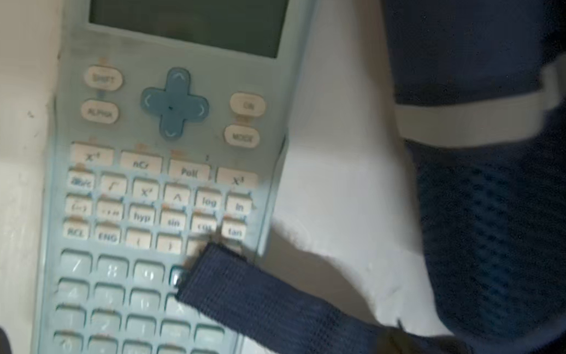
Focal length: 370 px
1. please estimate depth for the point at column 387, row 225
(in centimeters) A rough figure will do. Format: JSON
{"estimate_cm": 17}
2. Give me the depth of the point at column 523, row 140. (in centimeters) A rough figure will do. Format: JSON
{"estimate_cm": 12}
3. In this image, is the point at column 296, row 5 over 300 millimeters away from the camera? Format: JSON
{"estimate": false}
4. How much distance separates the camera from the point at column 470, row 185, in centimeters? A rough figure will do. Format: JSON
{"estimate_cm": 12}
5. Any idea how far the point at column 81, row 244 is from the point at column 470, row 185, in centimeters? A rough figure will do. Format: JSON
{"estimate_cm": 13}
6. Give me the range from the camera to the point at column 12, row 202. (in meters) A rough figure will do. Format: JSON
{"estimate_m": 0.12}
